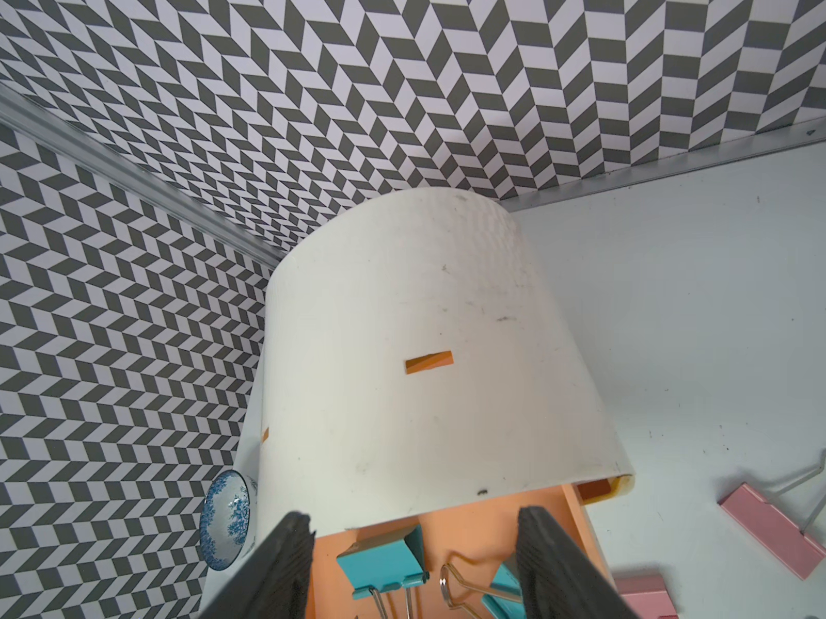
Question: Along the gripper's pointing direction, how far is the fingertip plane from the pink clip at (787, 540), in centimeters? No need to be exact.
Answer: 8

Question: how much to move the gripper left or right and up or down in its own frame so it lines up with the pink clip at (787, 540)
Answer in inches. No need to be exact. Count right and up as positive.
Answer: 10, -5

